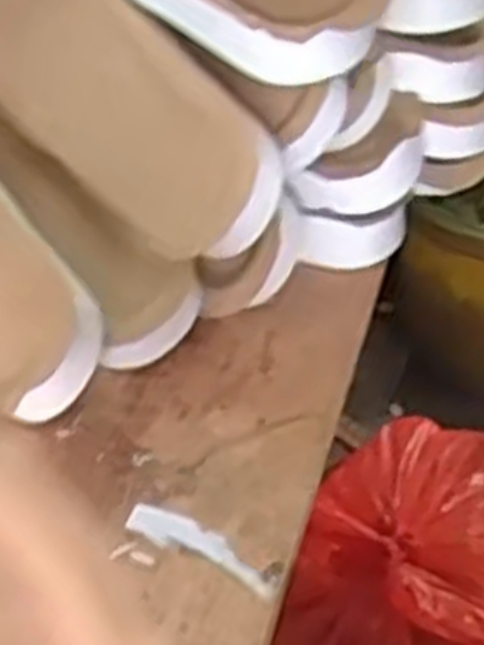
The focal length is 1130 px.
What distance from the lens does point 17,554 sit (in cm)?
29.1

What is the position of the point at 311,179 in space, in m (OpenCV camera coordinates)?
(0.037, -0.077, 0.607)

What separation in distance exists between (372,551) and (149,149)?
62.0 cm

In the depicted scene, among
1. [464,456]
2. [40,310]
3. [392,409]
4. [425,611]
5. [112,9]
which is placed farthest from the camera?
[392,409]

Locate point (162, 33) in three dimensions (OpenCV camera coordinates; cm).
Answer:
(-4.1, -15.0, 57.4)

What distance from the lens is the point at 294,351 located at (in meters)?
0.590

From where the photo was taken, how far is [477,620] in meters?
1.017

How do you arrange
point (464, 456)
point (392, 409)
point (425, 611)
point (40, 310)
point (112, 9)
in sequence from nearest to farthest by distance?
point (40, 310) < point (112, 9) < point (425, 611) < point (464, 456) < point (392, 409)

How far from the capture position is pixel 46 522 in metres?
0.293

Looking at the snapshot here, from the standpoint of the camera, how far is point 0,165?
64.1 centimetres

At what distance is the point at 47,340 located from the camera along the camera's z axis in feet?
1.721

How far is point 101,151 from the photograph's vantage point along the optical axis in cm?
57.1

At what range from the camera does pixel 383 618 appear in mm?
1038

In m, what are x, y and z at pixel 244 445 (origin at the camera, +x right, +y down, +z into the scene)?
(0.001, 0.058, 0.542)

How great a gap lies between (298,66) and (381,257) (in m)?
0.157

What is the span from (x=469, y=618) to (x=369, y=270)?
1.586 ft

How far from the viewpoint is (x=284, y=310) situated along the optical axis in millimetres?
620

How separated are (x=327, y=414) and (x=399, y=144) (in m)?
0.156

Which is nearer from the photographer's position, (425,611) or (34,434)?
(34,434)

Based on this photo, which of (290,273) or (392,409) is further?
(392,409)

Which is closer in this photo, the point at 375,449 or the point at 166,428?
the point at 166,428

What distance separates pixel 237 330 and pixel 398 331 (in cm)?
91.5

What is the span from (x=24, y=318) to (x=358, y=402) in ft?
3.343
